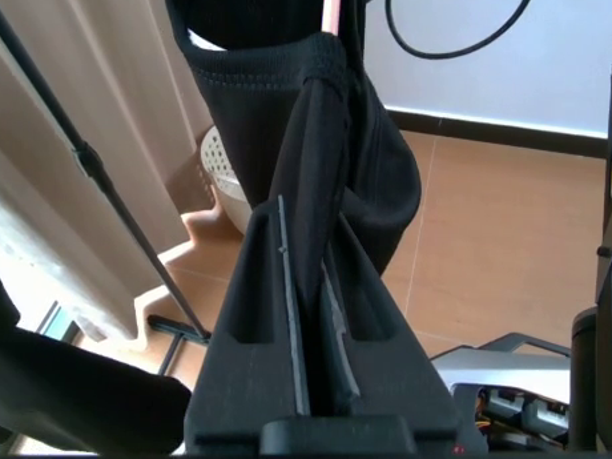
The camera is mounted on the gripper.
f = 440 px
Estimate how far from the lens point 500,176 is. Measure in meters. 1.551 m
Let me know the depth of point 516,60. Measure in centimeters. 140.3 cm
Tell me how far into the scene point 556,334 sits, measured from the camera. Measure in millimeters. 1236 mm
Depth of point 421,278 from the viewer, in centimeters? 136.2 cm
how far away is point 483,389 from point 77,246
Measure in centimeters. 97.4 cm
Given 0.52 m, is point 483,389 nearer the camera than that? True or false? false
